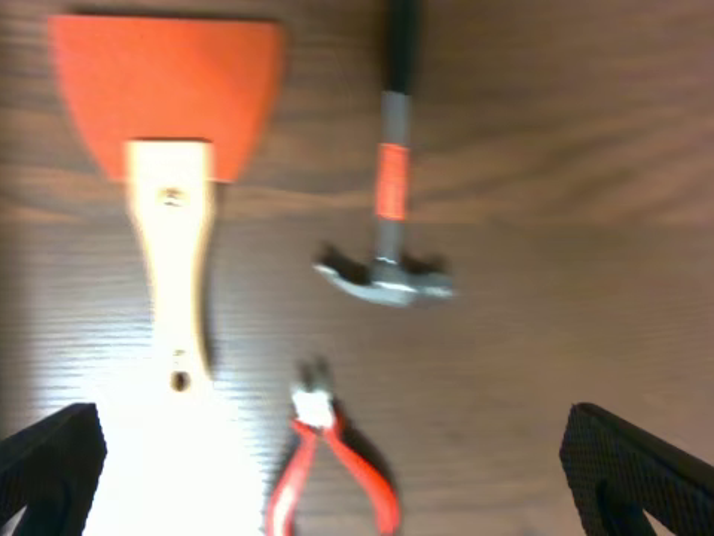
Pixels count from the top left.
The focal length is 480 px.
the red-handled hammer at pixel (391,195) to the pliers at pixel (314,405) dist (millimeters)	114
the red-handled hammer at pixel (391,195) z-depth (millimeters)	242
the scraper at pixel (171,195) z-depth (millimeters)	214
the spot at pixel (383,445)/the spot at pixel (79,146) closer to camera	spot at pixel (79,146)
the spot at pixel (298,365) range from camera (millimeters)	251
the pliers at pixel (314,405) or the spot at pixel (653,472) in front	spot at pixel (653,472)
